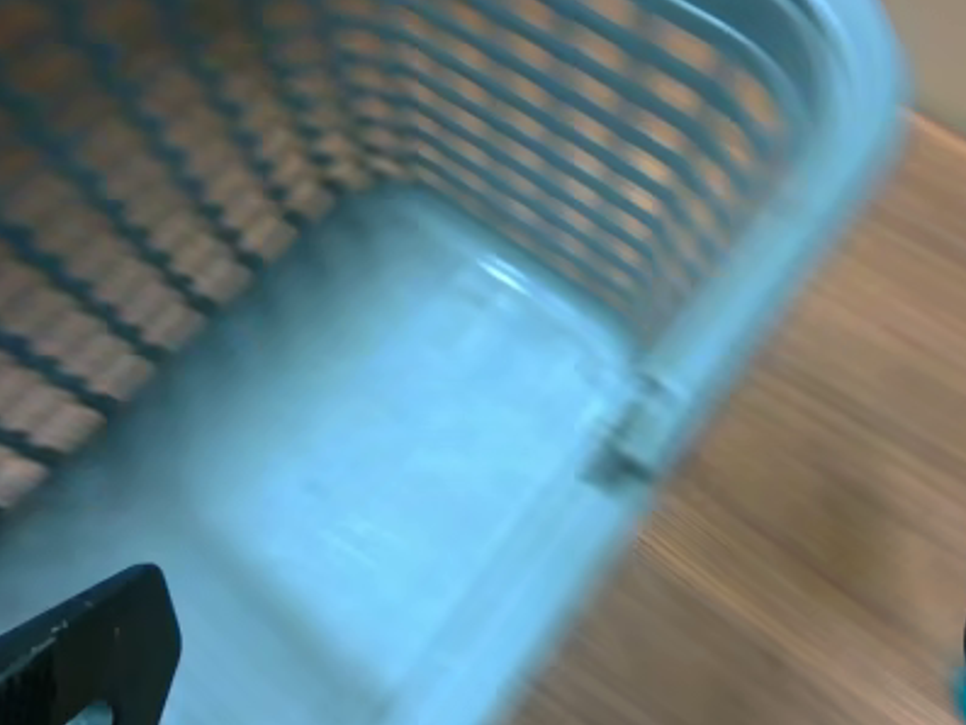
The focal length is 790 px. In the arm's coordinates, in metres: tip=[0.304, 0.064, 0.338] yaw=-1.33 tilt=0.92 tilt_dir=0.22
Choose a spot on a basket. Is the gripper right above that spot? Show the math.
Basket: pixel (334, 190)
Spot straight below the gripper: (555, 654)
Gap right in the image ≈ -0.139 m
Gap up in the image ≈ 0.278 m
Image right, in the arm's axes = (cos(yaw), sin(yaw)) = (cos(-1.33), sin(-1.33)) = (0.238, -0.971)
Image up, in the arm's axes = (-sin(yaw), cos(yaw)) = (0.971, 0.238)
Move = gap right · image right + gap up · image up = -0.139 · (0.238, -0.971) + 0.278 · (0.971, 0.238) = (0.237, 0.201) m
Goal = tip + move = (0.304, 0.064) + (0.237, 0.201) = (0.541, 0.265) m
Distance to move = √(0.237² + 0.201²) = 0.311 m
Lined up (within 0.02 m)? 0.311 ≥ 0.02, so no
